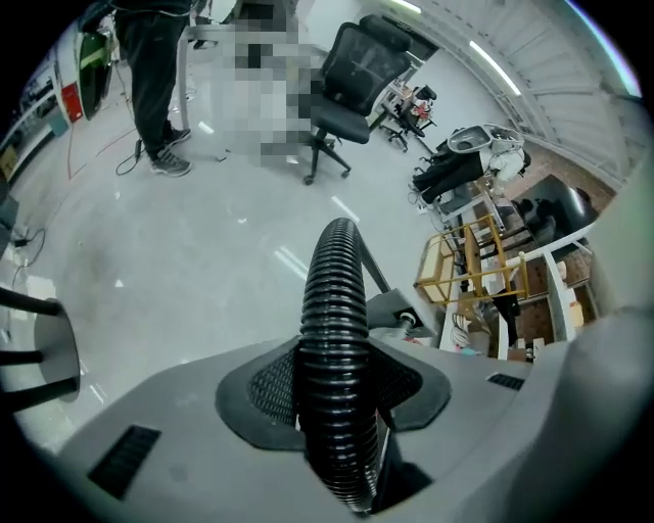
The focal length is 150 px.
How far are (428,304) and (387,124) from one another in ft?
10.26

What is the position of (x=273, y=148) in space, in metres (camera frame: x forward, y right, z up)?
(0.951, -0.426, 0.826)

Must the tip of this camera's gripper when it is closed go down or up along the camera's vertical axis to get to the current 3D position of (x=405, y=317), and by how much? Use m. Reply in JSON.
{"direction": "down", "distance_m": 0.152}

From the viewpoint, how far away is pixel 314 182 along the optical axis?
1020mm

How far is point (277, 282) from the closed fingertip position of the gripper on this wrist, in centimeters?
66.0

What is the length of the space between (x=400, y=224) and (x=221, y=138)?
5.273ft

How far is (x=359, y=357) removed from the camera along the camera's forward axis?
3.43 inches

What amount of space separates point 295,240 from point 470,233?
146.4 centimetres

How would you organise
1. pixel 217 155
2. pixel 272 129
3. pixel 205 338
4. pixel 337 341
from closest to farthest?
1. pixel 337 341
2. pixel 205 338
3. pixel 217 155
4. pixel 272 129

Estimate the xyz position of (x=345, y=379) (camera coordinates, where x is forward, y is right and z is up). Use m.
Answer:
(0.079, 0.009, -0.071)

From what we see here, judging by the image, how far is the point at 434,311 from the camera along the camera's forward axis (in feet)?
3.99

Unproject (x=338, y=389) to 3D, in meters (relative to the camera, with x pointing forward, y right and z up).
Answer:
(0.077, 0.004, -0.077)

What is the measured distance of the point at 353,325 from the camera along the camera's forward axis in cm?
9.2

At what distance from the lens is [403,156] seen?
2.11m

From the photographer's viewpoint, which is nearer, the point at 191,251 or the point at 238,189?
the point at 191,251

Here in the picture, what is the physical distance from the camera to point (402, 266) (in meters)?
1.17

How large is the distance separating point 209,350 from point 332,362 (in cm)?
71.1

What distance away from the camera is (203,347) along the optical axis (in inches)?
18.78

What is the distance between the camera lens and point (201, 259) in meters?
0.58

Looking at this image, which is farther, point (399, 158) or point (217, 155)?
point (399, 158)

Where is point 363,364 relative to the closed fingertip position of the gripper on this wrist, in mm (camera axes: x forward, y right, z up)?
(-23, 12, -12)

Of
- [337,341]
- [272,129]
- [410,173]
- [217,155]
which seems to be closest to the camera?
[337,341]

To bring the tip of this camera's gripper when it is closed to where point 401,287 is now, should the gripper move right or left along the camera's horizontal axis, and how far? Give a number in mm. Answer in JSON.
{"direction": "right", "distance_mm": 513}

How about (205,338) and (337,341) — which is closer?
(337,341)

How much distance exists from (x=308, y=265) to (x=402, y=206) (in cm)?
123.2

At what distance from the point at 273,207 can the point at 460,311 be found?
5.146ft

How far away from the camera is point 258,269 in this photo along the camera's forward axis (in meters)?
0.69
